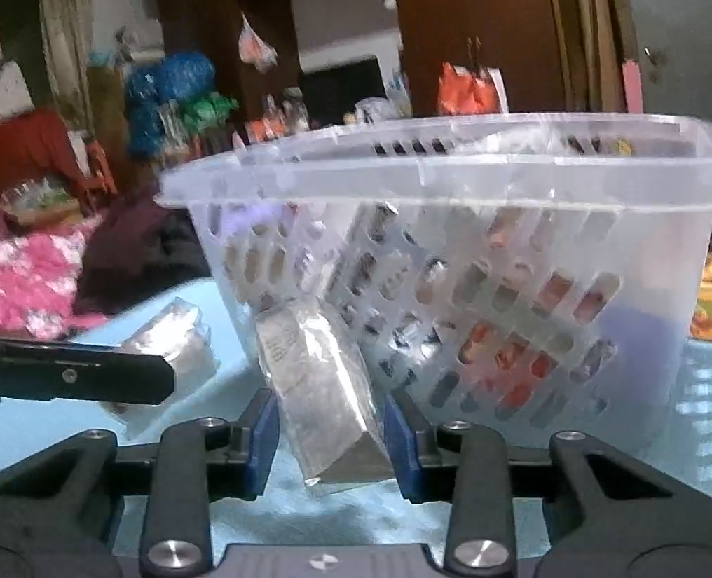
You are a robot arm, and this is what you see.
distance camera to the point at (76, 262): 150.4 centimetres
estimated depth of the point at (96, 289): 116.4 centimetres
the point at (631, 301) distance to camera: 16.7 centimetres
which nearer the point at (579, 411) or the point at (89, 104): the point at (579, 411)
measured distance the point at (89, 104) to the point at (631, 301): 396.0 centimetres
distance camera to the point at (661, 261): 15.8 centimetres
